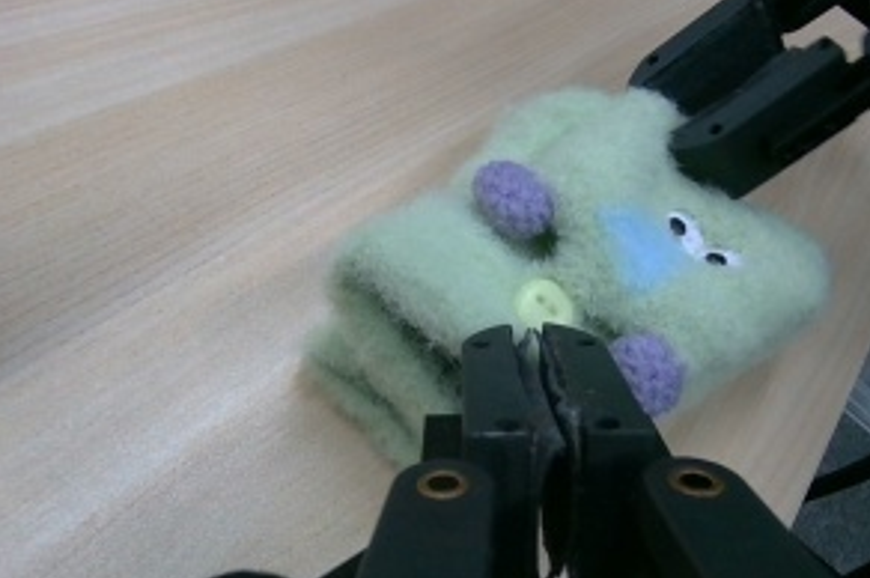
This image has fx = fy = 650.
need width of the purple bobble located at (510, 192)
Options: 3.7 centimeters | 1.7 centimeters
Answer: 1.7 centimeters
